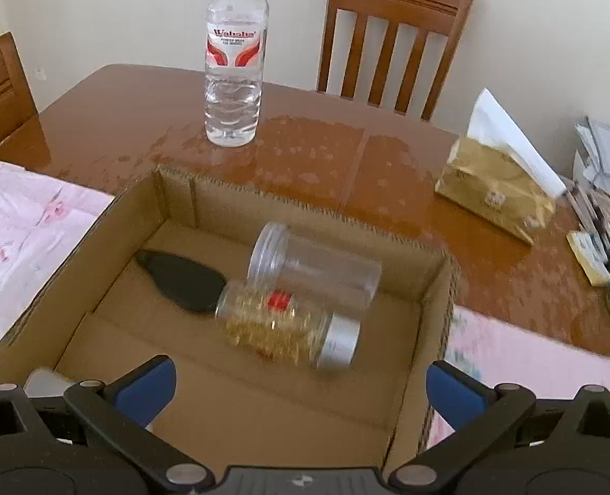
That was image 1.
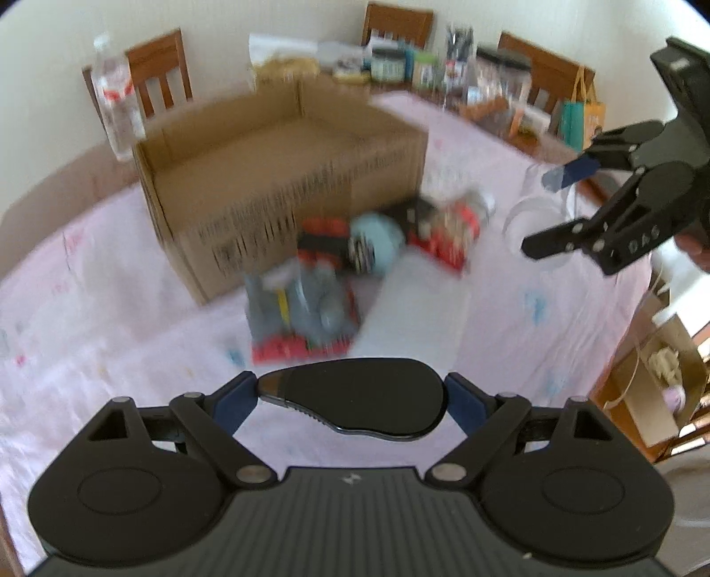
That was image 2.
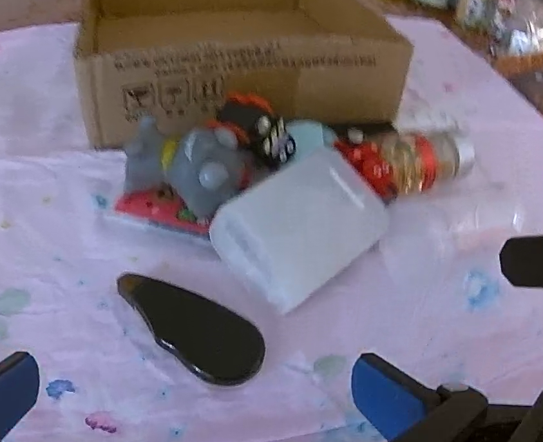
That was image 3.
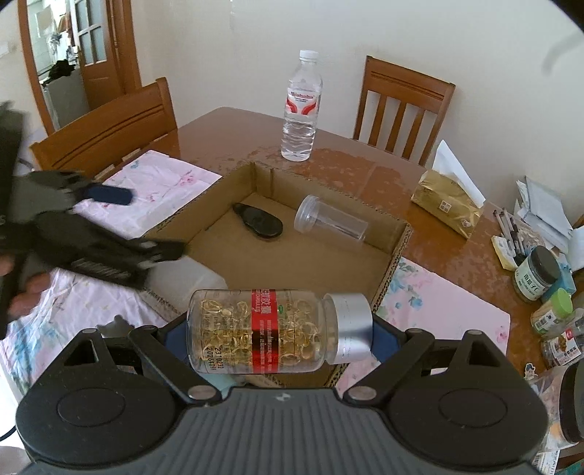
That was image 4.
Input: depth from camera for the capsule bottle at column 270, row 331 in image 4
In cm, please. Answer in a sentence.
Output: From where the picture was taken, the capsule bottle at column 270, row 331 in image 4 is about 10.9 centimetres away.
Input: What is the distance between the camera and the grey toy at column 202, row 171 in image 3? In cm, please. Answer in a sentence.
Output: Relative to the camera, the grey toy at column 202, row 171 in image 3 sits at a depth of 25.8 centimetres.
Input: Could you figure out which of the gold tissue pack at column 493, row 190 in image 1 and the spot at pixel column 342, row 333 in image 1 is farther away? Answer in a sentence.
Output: When the gold tissue pack at column 493, row 190 in image 1 and the spot at pixel column 342, row 333 in image 1 are compared by camera distance, the farther is the gold tissue pack at column 493, row 190 in image 1.
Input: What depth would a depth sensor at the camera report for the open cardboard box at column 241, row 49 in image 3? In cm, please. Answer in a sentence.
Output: As far as I can tell, the open cardboard box at column 241, row 49 in image 3 is 30.4 centimetres from the camera.
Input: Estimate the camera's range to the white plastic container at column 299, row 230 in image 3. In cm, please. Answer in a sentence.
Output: The estimated depth of the white plastic container at column 299, row 230 in image 3 from the camera is 23.9 centimetres.
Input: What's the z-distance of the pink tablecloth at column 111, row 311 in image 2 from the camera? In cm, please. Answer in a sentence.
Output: The distance between the lens and the pink tablecloth at column 111, row 311 in image 2 is 23.8 centimetres.
